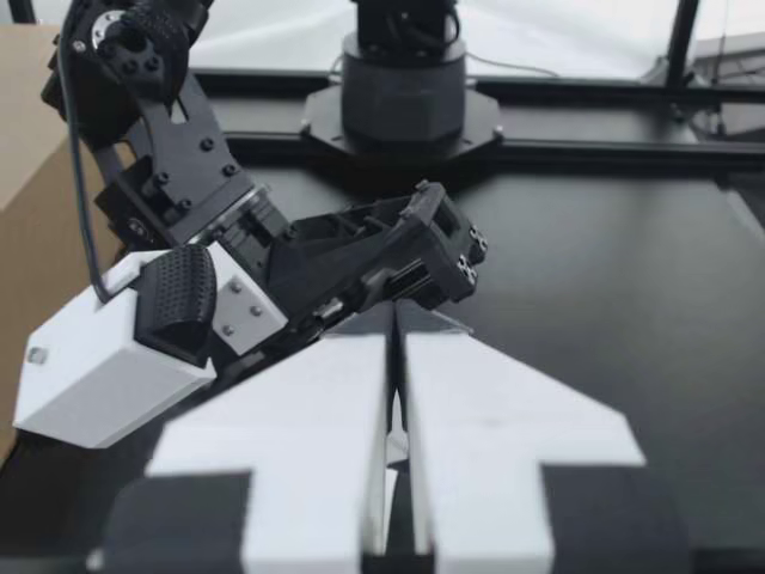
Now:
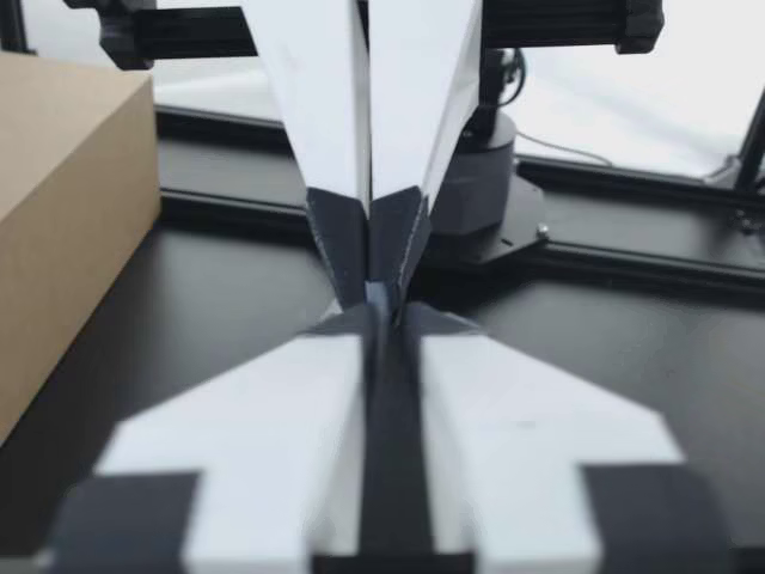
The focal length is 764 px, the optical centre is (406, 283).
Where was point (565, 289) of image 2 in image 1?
[522, 177]
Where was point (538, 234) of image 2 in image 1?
[494, 133]
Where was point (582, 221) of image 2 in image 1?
[534, 124]
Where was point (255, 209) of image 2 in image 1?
[252, 141]
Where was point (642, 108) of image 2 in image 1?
[581, 26]
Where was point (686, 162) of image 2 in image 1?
[623, 67]
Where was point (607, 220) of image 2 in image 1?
[556, 121]
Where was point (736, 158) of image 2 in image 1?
[665, 58]
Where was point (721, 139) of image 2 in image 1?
[649, 43]
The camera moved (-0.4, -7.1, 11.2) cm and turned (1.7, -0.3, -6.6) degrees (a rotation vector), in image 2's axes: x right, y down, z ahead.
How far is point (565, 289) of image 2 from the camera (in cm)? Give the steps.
Match in image 1: (522, 177)
Lens distortion: small
Without the rotation = (522, 177) rotated by (-1.7, 0.3, 6.6) degrees = (536, 214)
Shift in y = 214 - 289 = -75 px
Pixels from centre = 214 - 283 = -69 px
Depth = (focal length * move down - pixels from centre * move ahead) / shift = (764 * (-7.1) - (-69) * 11.2) / (-75) = (-5424.4 - (-772.8)) / (-75) = -4651.6 / (-75) = 62.0 cm
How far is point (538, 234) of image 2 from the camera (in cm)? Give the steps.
Match in image 1: (494, 133)
Lens distortion: small
Without the rotation = (494, 133) rotated by (-1.7, 0.3, 6.6) degrees = (513, 168)
Shift in y = 168 - 234 = -66 px
Pixels from centre = 168 - 283 = -115 px
Depth = (focal length * move down - pixels from centre * move ahead) / shift = (764 * (-7.1) - (-115) * 11.2) / (-66) = (-5424.4 - (-1288)) / (-66) = -4136.4 / (-66) = 62.7 cm
